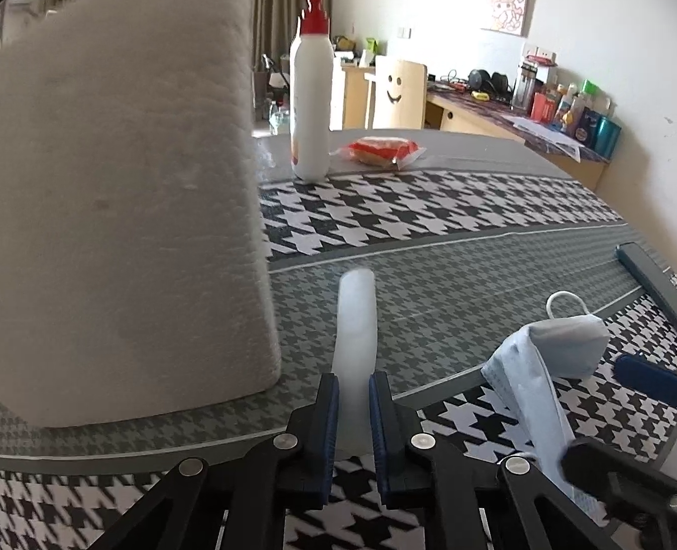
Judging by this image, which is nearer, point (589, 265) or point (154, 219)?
point (154, 219)

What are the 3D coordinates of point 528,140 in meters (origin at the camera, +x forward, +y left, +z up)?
(0.579, -0.437, 0.328)

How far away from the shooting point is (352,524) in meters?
0.09

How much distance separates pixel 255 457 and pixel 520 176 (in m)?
0.46

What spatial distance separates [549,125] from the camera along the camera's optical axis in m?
0.84

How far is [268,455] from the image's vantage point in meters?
0.07

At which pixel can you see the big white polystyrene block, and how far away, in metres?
(109, 214), 0.057 metres

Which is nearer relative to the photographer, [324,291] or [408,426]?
[408,426]

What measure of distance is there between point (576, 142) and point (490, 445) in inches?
43.29

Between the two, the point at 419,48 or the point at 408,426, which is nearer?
the point at 408,426

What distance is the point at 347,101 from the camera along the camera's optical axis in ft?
5.12

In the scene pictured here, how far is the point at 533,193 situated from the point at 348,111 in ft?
5.05

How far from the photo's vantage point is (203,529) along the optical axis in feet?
0.16

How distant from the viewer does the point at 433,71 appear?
1.54 metres

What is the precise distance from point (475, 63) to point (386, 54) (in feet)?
3.32

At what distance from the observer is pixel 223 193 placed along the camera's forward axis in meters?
0.07

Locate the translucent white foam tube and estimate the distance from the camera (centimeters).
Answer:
(356, 327), 15.3 centimeters

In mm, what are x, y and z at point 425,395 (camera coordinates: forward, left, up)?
(140, -43, -59)

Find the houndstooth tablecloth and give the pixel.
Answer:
[451,214]

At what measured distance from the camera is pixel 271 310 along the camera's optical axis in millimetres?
109
